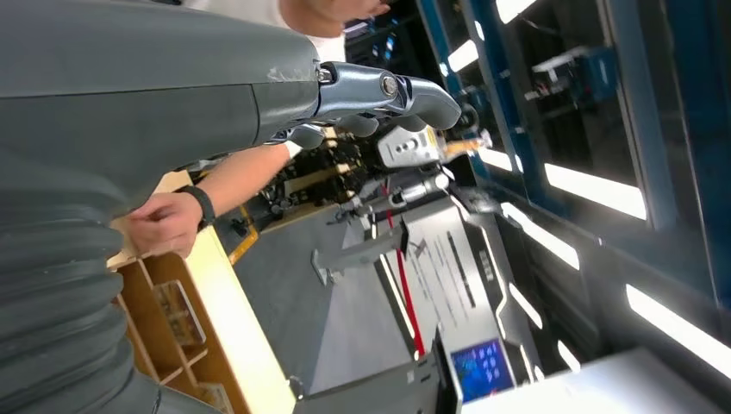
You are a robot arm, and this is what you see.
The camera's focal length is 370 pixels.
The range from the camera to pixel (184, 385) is 32.5 cm.
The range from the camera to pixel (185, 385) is 32.5 cm.
